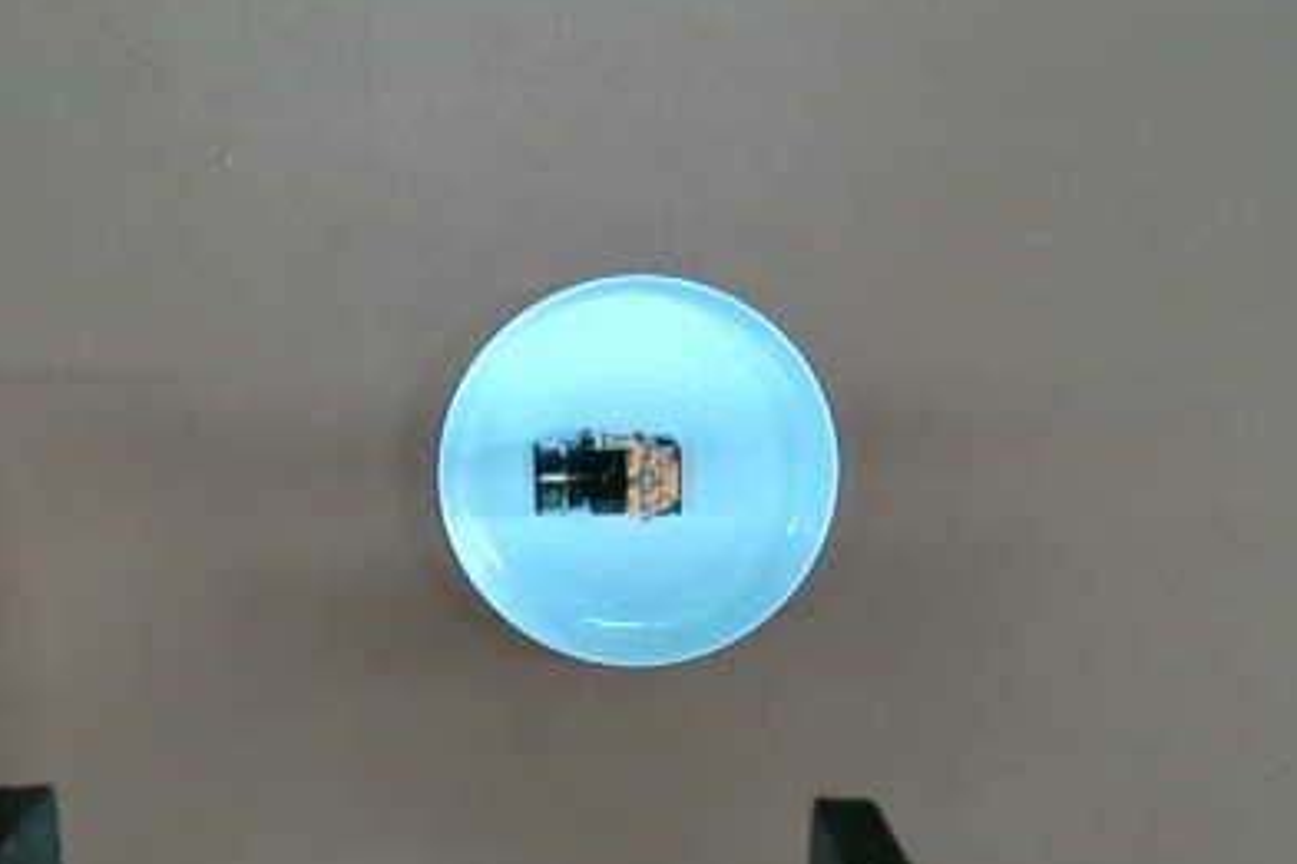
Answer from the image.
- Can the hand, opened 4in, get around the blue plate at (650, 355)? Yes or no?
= No.
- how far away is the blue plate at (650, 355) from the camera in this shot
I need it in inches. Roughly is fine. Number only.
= 24
